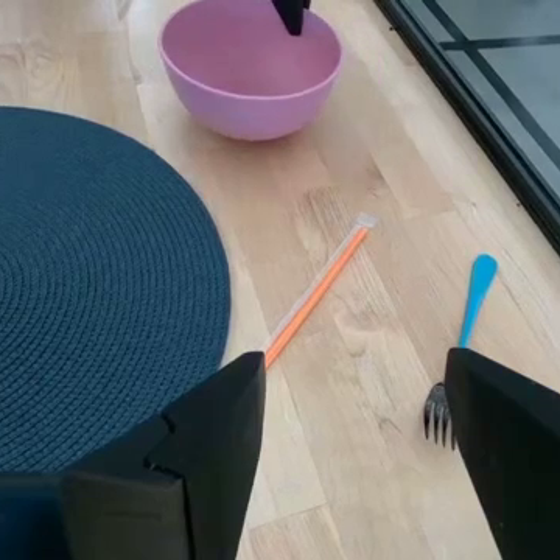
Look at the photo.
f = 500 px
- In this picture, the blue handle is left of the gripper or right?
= right
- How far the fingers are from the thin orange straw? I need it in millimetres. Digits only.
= 273
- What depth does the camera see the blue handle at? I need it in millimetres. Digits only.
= 398
